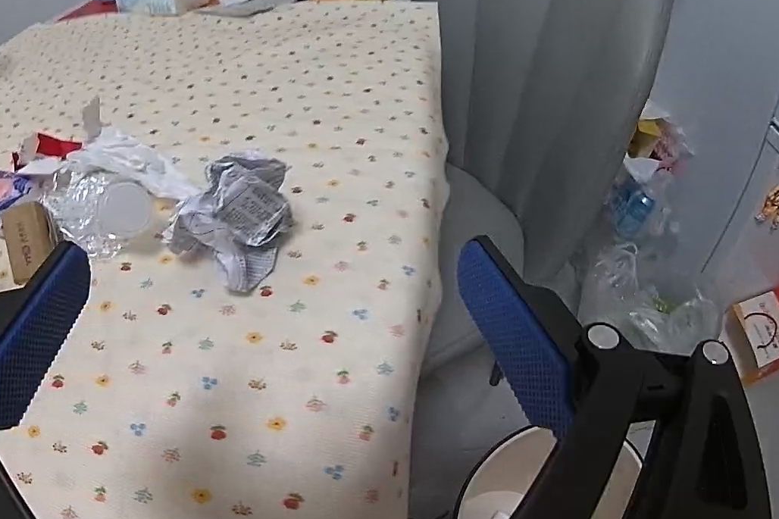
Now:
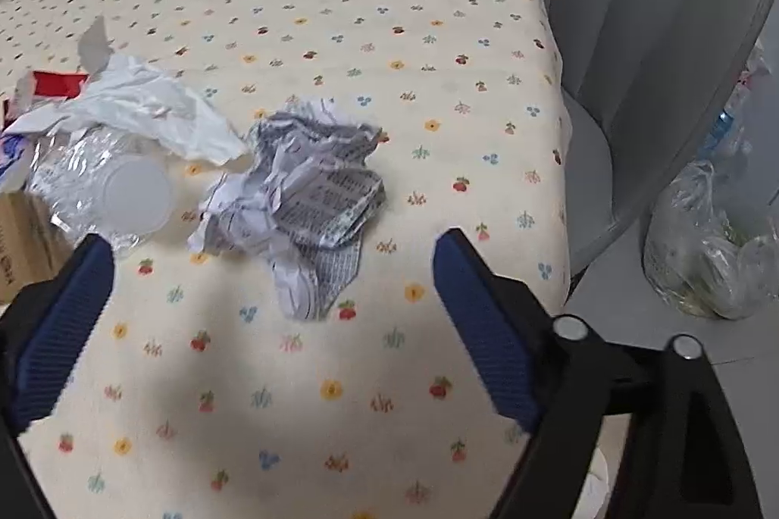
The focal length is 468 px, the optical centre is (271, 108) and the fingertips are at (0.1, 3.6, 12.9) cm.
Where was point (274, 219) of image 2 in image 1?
[218, 218]
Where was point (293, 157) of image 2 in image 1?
[231, 178]
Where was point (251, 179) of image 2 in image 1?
[204, 198]
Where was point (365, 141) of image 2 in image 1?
[280, 170]
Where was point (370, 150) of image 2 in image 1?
[280, 179]
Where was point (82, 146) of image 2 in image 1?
[82, 184]
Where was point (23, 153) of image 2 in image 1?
[31, 189]
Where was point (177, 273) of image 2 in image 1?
[148, 270]
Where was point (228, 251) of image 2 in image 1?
[186, 252]
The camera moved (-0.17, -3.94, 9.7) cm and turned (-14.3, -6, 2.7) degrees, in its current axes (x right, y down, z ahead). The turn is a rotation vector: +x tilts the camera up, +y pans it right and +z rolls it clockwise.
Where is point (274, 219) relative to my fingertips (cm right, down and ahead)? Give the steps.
In image 1: (218, 218)
Lens distortion: small
Corrected for the turn = (218, 218) rotated by (14.3, 6, -2.7) degrees = (271, 100)
Shift in y = 100 - 219 = -119 px
Pixels from centre = 100 - 108 = -8 px
Depth = (focal length * move down - pixels from centre * move ahead) / shift = (468 * (-3.94) - (-8) * 9.7) / (-119) = (-1843.92 - (-77.6)) / (-119) = -1766.32 / (-119) = 14.8 cm
Right of the camera = (x - centre x) * depth / focal length = (274 - 271) * 14.8 / 468 = 0.1 cm
Down from the camera = (y - centre y) * depth / focal length = (219 - 108) * 14.8 / 468 = 3.5 cm
Offset = (right, down, depth) - fingertips = (0.1, 3.5, 14.8) - (0.1, 3.6, 12.9) = (0.0, -0.1, 1.9) cm
Between the fingers? no
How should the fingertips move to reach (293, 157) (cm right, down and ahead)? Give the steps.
In image 1: (231, 178)
Lens distortion: small
Corrected for the turn = (231, 178) rotated by (14.3, 6, -2.7) degrees = (281, 61)
Shift in y = 61 - 157 = -96 px
Pixels from centre = 61 - 108 = -47 px
Depth = (focal length * move down - pixels from centre * move ahead) / shift = (468 * (-3.94) - (-47) * 9.7) / (-96) = (-1843.92 - (-455.9)) / (-96) = -1388.02 / (-96) = 14.5 cm
Right of the camera = (x - centre x) * depth / focal length = (293 - 271) * 14.5 / 468 = 0.7 cm
Down from the camera = (y - centre y) * depth / focal length = (157 - 108) * 14.5 / 468 = 1.5 cm
Offset = (right, down, depth) - fingertips = (0.7, 1.5, 14.5) - (0.1, 3.6, 12.9) = (0.6, -2.1, 1.6) cm
Between the fingers? no
